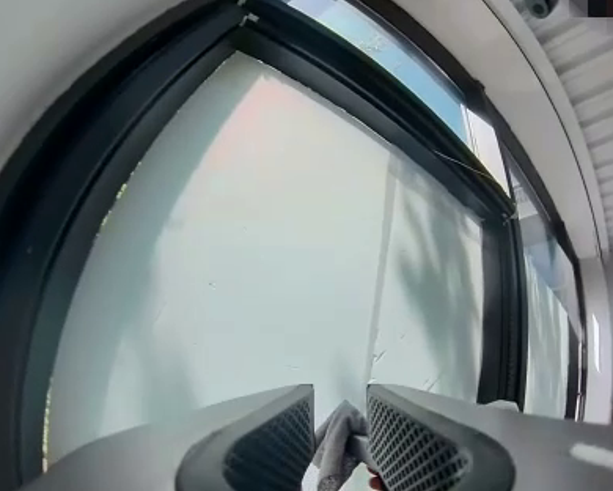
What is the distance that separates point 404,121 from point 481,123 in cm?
75.5

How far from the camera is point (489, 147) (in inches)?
29.95

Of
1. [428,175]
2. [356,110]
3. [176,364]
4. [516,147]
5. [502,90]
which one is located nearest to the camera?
[176,364]

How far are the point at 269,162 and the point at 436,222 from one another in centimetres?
40.7

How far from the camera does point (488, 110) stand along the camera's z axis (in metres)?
0.83

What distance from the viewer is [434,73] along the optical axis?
36.77 inches

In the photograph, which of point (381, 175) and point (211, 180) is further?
point (381, 175)

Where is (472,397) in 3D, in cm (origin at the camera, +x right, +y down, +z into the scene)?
(40.3, 37.3, 42.9)

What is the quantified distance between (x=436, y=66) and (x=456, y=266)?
1.06 m

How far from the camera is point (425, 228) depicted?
1.618ft

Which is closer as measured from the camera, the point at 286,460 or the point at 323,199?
the point at 286,460

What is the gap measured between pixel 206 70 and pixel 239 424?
451mm

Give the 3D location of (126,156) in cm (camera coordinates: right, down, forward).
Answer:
(-20.4, -10.3, 23.5)

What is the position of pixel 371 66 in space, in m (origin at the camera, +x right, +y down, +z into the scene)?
(0.117, -0.353, 0.399)

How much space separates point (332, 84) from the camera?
0.41 metres

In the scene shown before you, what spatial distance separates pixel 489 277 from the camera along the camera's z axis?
1.799 feet

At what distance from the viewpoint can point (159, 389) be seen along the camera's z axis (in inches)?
8.69

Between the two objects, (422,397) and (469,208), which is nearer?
(422,397)

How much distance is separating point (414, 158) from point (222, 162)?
44.0cm

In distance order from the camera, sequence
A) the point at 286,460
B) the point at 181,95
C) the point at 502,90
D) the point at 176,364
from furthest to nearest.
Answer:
the point at 502,90 > the point at 181,95 > the point at 176,364 > the point at 286,460

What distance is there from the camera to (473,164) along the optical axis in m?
0.50

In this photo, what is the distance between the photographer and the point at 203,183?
31.3 cm

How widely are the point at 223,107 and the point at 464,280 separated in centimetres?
64.0
